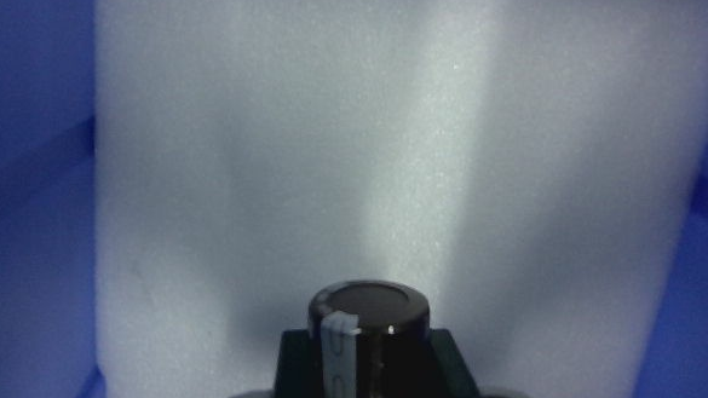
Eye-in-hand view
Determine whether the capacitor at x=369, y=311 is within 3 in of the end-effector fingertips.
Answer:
Yep
